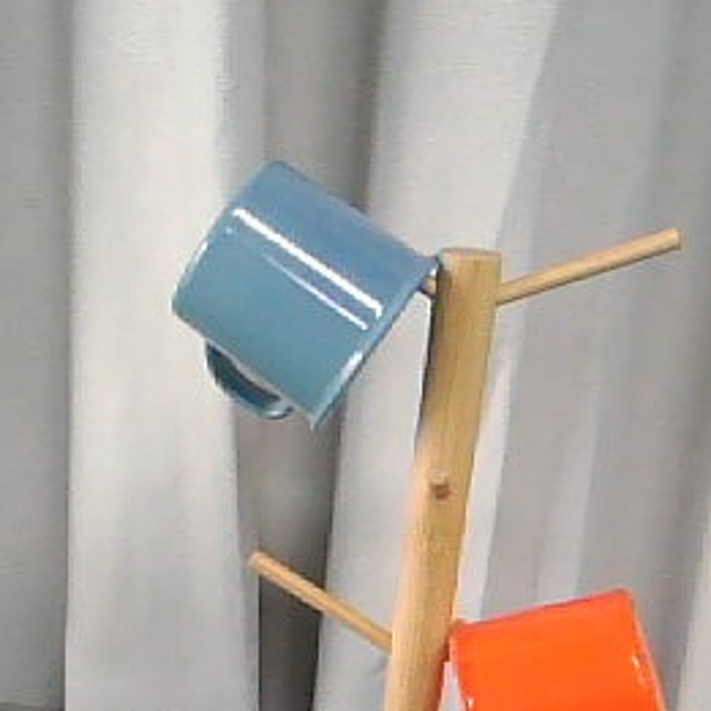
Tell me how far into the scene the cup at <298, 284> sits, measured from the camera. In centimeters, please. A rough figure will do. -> Estimated at 44 centimeters.
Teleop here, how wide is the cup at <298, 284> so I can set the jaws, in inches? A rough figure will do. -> Somewhere near 3 inches.
